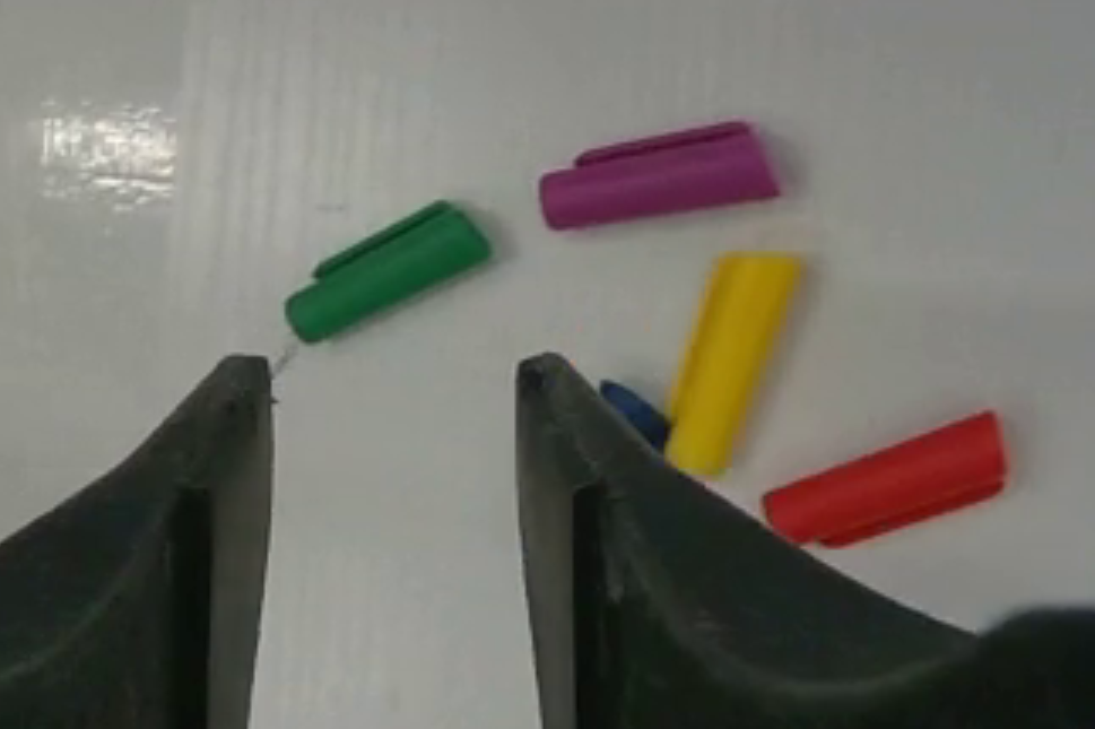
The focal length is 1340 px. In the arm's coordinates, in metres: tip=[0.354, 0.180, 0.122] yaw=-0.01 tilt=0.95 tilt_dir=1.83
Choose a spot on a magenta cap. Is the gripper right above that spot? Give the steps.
Magenta cap: at (713, 164)
Spot straight below the gripper: (596, 327)
Gap right in the picture: about 0.023 m
Gap up in the picture: about 0.029 m
Picture right, in the arm's axes = (cos(yaw), sin(yaw)) = (cos(-0.01), sin(-0.01)) = (1.000, -0.010)
Picture up, in the arm's axes = (-sin(yaw), cos(yaw)) = (0.010, 1.000)
Move = gap right * picture right + gap up * picture up = 0.023 * (1.000, -0.010) + 0.029 * (0.010, 1.000) = (0.023, 0.029) m
Target = tip + move = (0.354, 0.180) + (0.023, 0.029) = (0.377, 0.209) m
Length of the move = sqrt(0.023^2 + 0.029^2) = 0.037 m
Lined up (within 0.02 m)? 0.037 >= 0.02, so no
